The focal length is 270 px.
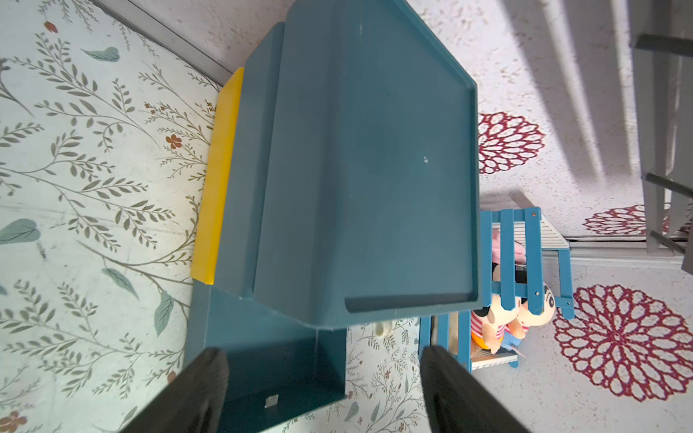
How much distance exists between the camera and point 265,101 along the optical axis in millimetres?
200

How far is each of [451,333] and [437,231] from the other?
1.437ft

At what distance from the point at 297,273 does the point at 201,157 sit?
22.5cm

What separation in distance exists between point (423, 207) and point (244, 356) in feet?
0.864

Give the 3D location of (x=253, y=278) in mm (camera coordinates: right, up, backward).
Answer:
(-64, -40, -182)

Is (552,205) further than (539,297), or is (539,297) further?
(552,205)

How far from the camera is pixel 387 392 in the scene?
489mm

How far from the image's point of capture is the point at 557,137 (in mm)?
388

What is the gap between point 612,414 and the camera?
619 mm

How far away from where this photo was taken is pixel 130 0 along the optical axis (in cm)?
26.8

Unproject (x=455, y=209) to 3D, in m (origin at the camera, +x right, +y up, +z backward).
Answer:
(0.091, 0.006, -0.233)

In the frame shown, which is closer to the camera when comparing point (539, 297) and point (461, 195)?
point (461, 195)

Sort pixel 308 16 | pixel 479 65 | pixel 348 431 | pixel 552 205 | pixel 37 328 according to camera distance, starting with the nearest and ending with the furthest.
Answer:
pixel 308 16 < pixel 37 328 < pixel 479 65 < pixel 348 431 < pixel 552 205

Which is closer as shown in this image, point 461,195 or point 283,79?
point 283,79

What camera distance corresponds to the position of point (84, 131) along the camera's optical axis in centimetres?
22.6

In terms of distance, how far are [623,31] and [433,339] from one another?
0.515 meters

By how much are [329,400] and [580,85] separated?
44.2cm

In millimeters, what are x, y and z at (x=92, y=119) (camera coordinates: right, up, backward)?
(-233, 84, -230)

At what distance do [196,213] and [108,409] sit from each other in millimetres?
179

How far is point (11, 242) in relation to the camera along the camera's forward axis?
0.634ft

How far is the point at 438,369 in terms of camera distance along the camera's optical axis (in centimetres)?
8.6

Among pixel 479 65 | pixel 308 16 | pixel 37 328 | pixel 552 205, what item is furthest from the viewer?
pixel 552 205

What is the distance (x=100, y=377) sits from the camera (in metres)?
0.225
